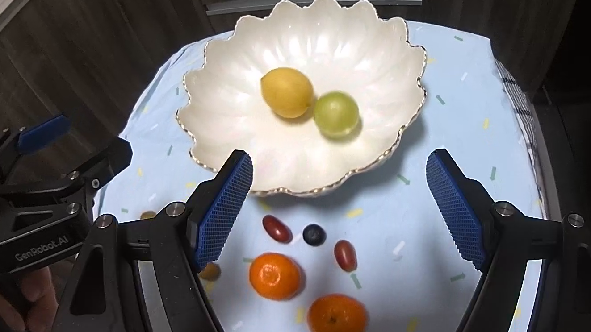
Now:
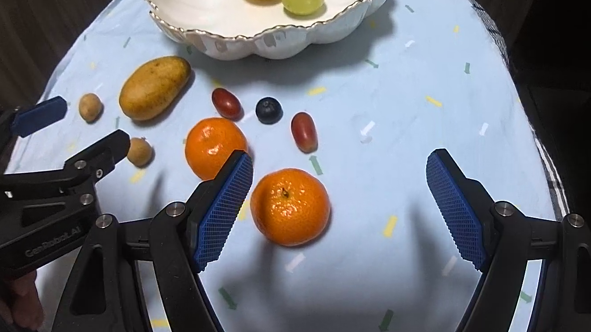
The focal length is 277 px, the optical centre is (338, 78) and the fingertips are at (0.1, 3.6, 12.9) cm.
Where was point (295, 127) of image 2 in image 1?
[338, 253]
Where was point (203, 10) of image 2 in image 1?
[237, 118]
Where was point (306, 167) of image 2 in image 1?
[348, 287]
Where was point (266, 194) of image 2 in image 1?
[318, 318]
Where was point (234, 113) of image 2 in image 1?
[284, 240]
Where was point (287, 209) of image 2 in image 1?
[334, 328]
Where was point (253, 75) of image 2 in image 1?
[296, 198]
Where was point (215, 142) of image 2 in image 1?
[274, 277]
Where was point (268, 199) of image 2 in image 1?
[320, 321]
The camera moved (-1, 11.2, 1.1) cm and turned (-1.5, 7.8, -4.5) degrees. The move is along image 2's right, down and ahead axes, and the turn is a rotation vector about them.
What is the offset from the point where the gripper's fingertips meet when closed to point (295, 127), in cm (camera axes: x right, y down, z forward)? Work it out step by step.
Same point in image 1: (338, 253)
Lens distortion: too large to triangulate
Depth ≈ 19.8 cm
Right of the camera ≈ -3.2 cm
Down from the camera ≈ 3.6 cm
From the fingertips = (right, down, depth) - fingertips = (-3.2, 3.6, 19.8) - (0.1, 3.6, 12.9) = (-3.3, 0.0, 6.9) cm
Is that point where the fingertips would close? no
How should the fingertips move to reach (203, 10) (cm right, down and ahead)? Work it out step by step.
Same point in image 1: (237, 118)
Lens distortion: too large to triangulate
Depth ≈ 30.2 cm
Right of the camera ≈ -16.6 cm
Down from the camera ≈ -8.3 cm
From the fingertips = (right, down, depth) - fingertips = (-16.6, -8.3, 30.2) - (0.1, 3.6, 12.9) = (-16.7, -11.9, 17.3) cm
Is that point where the fingertips would close? no
